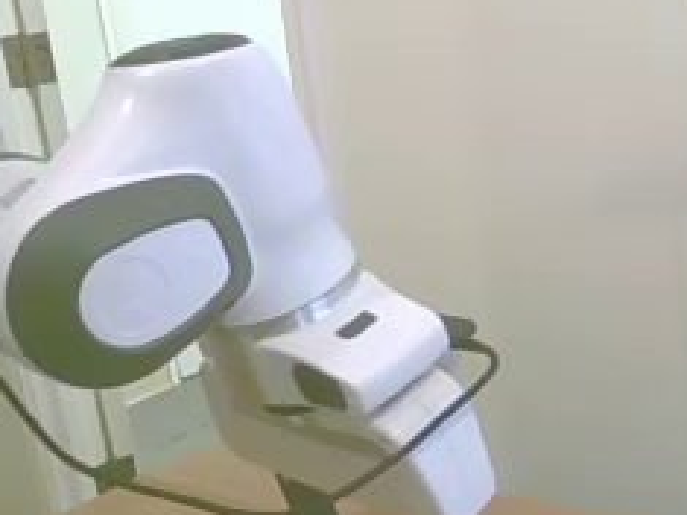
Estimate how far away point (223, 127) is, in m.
0.517
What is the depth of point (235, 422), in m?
0.673
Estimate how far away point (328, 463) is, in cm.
61.6
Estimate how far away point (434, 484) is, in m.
0.547
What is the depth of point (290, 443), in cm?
63.5
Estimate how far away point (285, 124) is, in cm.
53.7
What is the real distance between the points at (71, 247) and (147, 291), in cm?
3.7
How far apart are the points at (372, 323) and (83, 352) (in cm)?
14.1
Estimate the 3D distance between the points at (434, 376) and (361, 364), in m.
0.042
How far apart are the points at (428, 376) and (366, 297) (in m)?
0.052
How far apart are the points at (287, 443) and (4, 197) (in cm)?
20.7
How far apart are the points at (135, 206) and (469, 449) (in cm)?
19.7
